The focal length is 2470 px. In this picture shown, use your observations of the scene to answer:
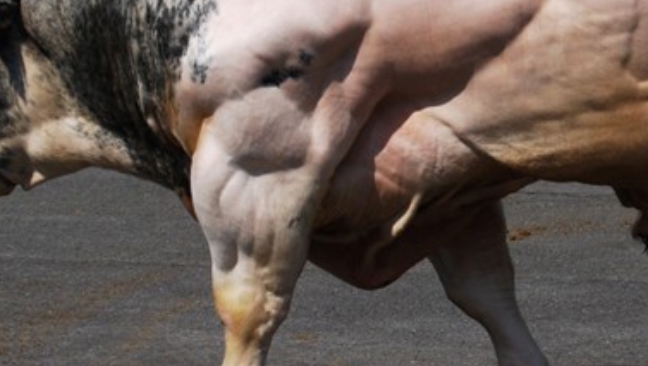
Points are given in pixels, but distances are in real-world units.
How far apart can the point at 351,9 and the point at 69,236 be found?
484 centimetres

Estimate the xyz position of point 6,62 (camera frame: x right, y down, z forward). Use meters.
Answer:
(-0.95, -0.36, 7.45)

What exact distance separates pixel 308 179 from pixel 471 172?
47 cm

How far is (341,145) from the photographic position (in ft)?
22.1

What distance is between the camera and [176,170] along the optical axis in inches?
283

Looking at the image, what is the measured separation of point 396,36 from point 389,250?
833 mm

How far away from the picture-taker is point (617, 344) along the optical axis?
28.1 ft

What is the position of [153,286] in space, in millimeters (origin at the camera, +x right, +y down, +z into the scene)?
(-678, 411, 9952)

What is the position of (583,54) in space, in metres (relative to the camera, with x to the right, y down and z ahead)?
(0.68, -0.34, 6.49)

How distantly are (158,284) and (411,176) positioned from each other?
10.8ft

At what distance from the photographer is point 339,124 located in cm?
670

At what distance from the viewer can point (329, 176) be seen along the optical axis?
678 cm

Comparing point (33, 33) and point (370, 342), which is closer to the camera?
point (33, 33)

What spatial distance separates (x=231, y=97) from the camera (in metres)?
6.68

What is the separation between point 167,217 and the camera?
11697 mm

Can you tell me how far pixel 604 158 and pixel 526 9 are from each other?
1.60 feet

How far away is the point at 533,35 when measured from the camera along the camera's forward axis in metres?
6.53

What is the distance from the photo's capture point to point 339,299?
9532 mm

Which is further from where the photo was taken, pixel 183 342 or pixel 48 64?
pixel 183 342

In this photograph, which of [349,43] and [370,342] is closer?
[349,43]

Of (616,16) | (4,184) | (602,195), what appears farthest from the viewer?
(602,195)

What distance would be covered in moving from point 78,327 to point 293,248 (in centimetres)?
246

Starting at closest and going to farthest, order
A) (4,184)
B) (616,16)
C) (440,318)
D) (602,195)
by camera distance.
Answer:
(616,16) < (4,184) < (440,318) < (602,195)
